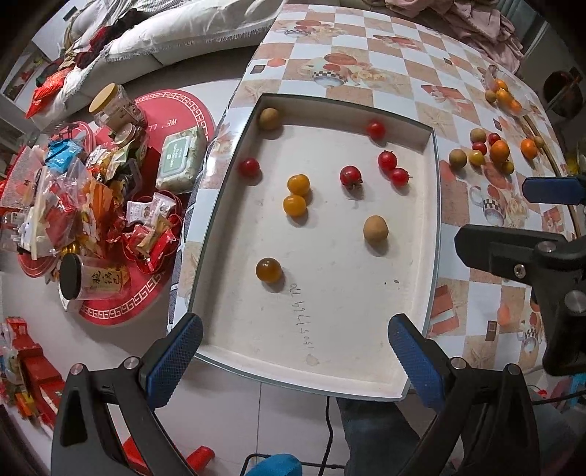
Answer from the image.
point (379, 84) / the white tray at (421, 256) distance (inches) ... 10.1
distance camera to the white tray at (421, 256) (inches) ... 8.1
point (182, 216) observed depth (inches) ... 16.3
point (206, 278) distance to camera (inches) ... 8.1
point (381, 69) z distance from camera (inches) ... 10.1
